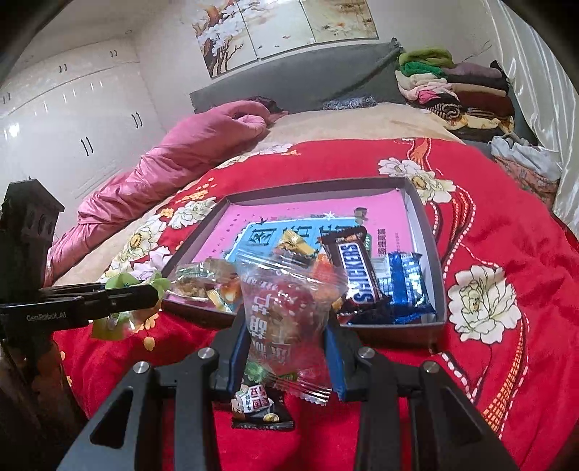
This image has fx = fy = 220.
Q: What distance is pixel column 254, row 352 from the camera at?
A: about 3.7 inches
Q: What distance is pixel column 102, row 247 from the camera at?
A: about 22.2 inches
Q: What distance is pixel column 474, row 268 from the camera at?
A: about 6.2 inches
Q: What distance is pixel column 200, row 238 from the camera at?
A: about 12.5 inches
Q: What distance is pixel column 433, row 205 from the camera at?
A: about 9.5 inches
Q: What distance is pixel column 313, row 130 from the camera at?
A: about 32.2 inches
